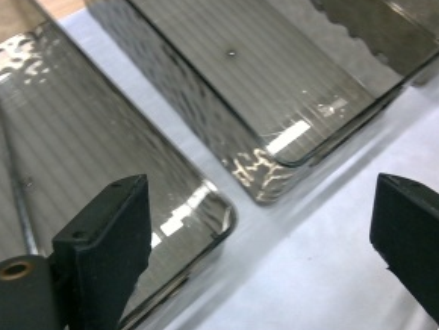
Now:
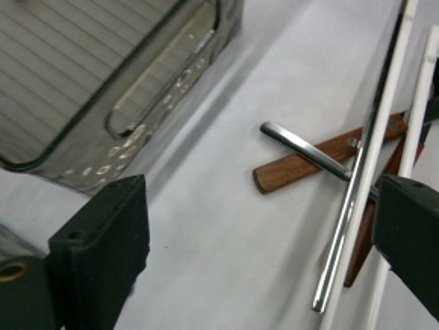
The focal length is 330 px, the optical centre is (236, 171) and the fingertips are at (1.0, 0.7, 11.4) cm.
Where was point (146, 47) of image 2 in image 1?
[360, 117]
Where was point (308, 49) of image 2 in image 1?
[433, 139]
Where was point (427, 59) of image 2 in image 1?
out of view
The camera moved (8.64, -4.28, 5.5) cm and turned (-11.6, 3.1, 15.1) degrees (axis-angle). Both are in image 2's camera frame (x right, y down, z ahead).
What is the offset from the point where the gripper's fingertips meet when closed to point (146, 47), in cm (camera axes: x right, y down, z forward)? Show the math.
In image 1: (360, 117)
Lens distortion: small
Without the rotation = (360, 117) rotated by (11.6, -3.1, -15.1) degrees = (319, 17)
Parallax in x = 319 - 146 = 173 px
Pixels from centre = 319 - 236 = 83 px
Depth = (focal length * move right - pixels from centre * move ahead) / parallax = (330 * 8.64 - 83 * 5.5) / 173 = (2851.2 - 456.5) / 173 = 2394.7 / 173 = 13.8 cm
Right of the camera = (x - centre x) * depth / focal length = (146 - 236) * 13.8 / 330 = -3.8 cm
Down from the camera = (y - centre y) * depth / focal length = (47 - 171) * 13.8 / 330 = -5.2 cm
From the fingertips = (right, down, depth) - fingertips = (-3.8, -5.2, 13.8) - (1.0, 0.7, 11.4) = (-4.8, -5.9, 2.4) cm
If I closed now, would that point be between the fingertips? no
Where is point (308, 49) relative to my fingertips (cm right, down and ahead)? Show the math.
In image 1: (433, 139)
Lens distortion: small
Without the rotation = (433, 139) rotated by (11.6, -3.1, -15.1) degrees = (396, 22)
Parallax in x = 396 - 308 = 88 px
Pixels from centre = 396 - 236 = 160 px
Depth = (focal length * move right - pixels from centre * move ahead) / parallax = (330 * 8.64 - 160 * 5.5) / 88 = (2851.2 - 880) / 88 = 1971.2 / 88 = 22.4 cm
Right of the camera = (x - centre x) * depth / focal length = (308 - 236) * 22.4 / 330 = 4.9 cm
Down from the camera = (y - centre y) * depth / focal length = (49 - 171) * 22.4 / 330 = -8.3 cm
From the fingertips = (right, down, depth) - fingertips = (4.9, -8.3, 22.4) - (1.0, 0.7, 11.4) = (3.9, -9.0, 11.0) cm
If I closed now, would that point be between the fingertips? no
